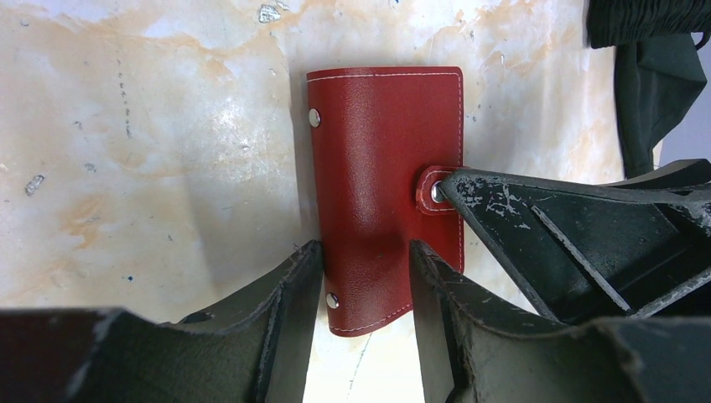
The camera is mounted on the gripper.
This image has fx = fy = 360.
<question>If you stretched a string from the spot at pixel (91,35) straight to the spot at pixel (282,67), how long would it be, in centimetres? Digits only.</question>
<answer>5.6</answer>
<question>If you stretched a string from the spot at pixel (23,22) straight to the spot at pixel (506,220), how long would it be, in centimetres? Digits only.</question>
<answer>16.2</answer>
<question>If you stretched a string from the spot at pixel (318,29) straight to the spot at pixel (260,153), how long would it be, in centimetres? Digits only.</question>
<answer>5.1</answer>
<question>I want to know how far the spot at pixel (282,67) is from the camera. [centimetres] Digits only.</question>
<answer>13.1</answer>
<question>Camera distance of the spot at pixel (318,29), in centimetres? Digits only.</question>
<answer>13.6</answer>
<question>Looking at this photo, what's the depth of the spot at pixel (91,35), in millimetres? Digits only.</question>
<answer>98</answer>
